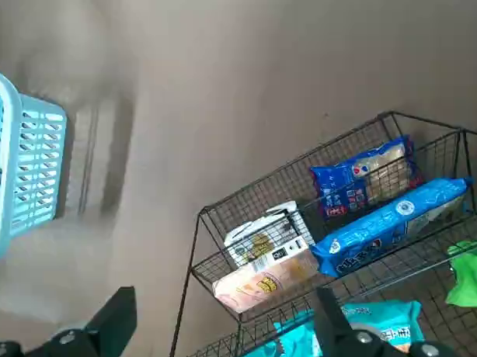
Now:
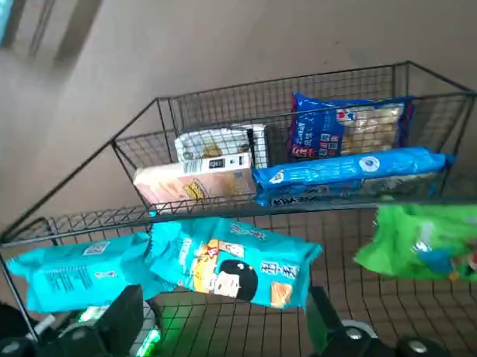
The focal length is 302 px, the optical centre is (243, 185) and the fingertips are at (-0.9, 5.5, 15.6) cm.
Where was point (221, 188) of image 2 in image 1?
[289, 272]
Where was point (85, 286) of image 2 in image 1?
out of view
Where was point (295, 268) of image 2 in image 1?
[407, 327]
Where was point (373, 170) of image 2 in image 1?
[411, 212]
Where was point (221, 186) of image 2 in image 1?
[288, 271]
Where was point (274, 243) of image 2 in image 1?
[380, 312]
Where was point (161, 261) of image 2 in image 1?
out of view
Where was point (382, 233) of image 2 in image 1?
[460, 274]
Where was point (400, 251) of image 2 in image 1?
out of view
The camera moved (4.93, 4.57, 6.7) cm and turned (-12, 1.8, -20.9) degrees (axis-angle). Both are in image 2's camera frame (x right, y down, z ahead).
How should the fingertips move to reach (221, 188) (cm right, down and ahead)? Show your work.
Match in image 1: (289, 272)
Lens distortion: small
With the camera's turn undone = (289, 272) rotated by (12, -1.8, 20.9) degrees = (256, 216)
Shift in x = 256 - 221 = 35 px
Pixels from centre = 256 - 243 = 13 px
Depth = (focal length · move right - pixels from centre · move ahead) / shift = (302 · 4.93 - 13 · 6.7) / 35 = (1488.86 - 87.1) / 35 = 1401.76 / 35 = 40.1 cm
Right of the camera = (x - centre x) · depth / focal length = (221 - 243) · 40.1 / 302 = -2.9 cm
Down from the camera = (y - centre y) · depth / focal length = (188 - 185) · 40.1 / 302 = 0.4 cm
Offset = (right, down, depth) - fingertips = (-2.9, 0.4, 40.1) - (-0.9, 5.5, 15.6) = (-2.0, -5.1, 24.5) cm
Between the fingers? no
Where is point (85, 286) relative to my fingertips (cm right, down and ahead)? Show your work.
Match in image 1: out of view, so can't triangulate
Depth by eye ≈ 22.3 cm
Right of the camera ≈ -11.8 cm
Down from the camera ≈ 7.6 cm
Offset = (right, down, depth) - fingertips = (-11.8, 7.6, 22.3) - (-0.9, 5.5, 15.6) = (-10.9, 2.1, 6.7) cm
Between the fingers? no
